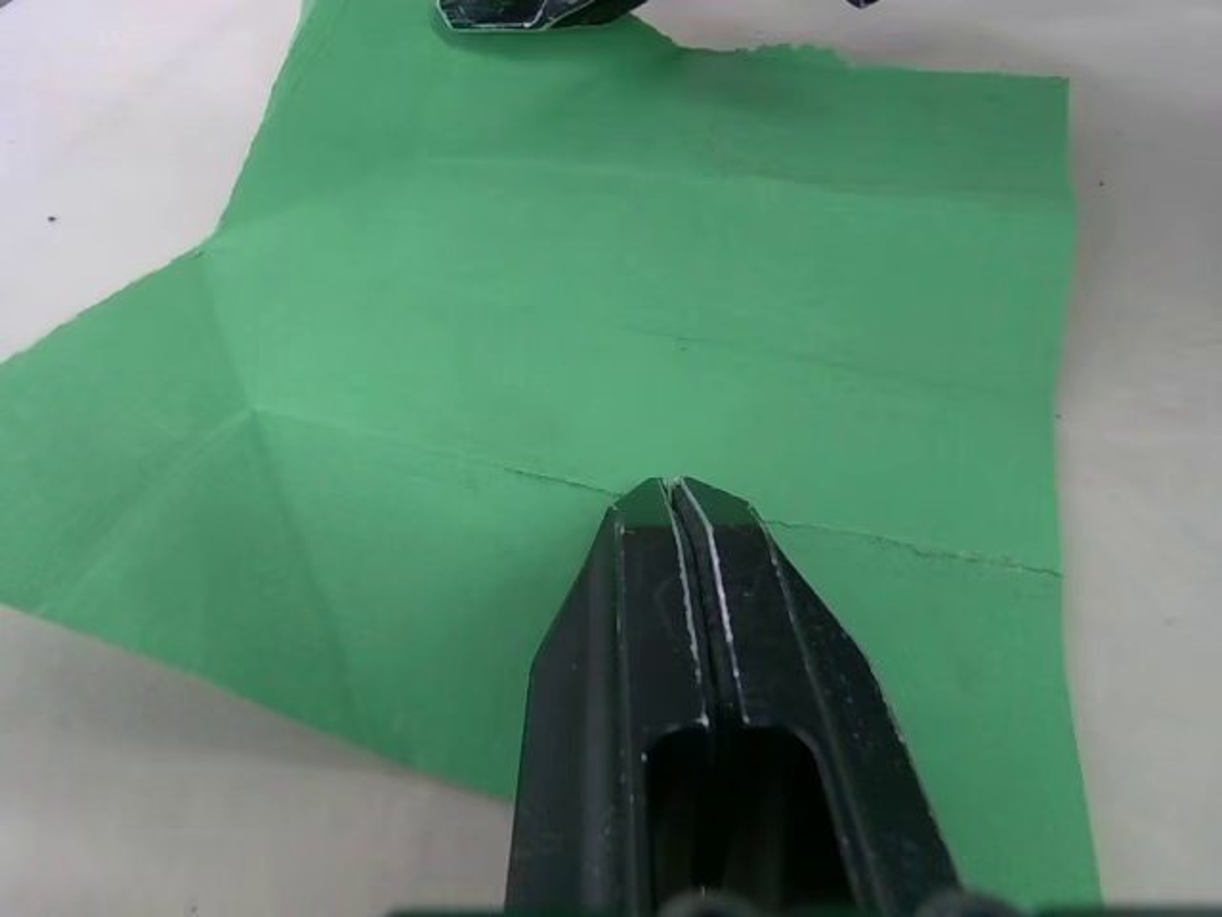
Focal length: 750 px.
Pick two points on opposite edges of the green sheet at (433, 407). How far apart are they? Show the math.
Actual span ≈ 15.0 cm
Edge pixels: (26, 352), (1053, 493)
Span in pixels = √((1053 - 26)² + (493 - 352)²) = 1037 px
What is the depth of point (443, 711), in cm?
8.9
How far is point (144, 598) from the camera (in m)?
0.094
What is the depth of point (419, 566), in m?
0.098
